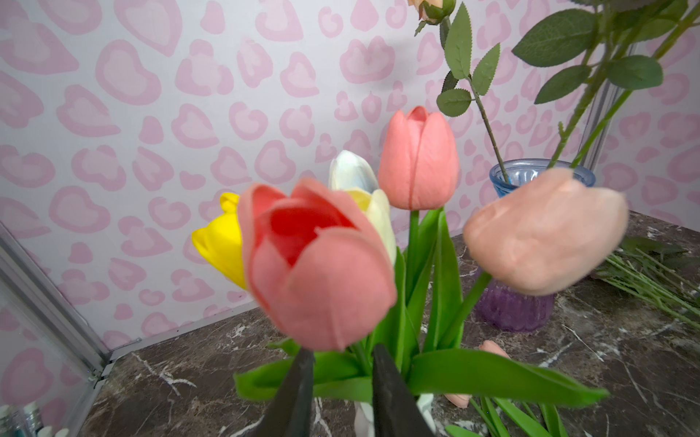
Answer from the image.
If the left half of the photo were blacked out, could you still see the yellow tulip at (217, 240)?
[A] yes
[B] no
[B] no
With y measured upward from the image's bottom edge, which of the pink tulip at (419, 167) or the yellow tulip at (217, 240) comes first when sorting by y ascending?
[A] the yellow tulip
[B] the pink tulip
[A] the yellow tulip
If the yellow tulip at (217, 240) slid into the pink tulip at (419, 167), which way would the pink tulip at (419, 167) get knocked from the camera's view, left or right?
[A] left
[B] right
[B] right
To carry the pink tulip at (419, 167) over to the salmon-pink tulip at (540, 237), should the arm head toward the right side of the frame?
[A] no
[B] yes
[B] yes
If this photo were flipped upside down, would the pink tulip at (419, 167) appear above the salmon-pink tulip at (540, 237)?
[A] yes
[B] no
[B] no
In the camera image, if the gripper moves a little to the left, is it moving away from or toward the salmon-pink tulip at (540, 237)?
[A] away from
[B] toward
[A] away from
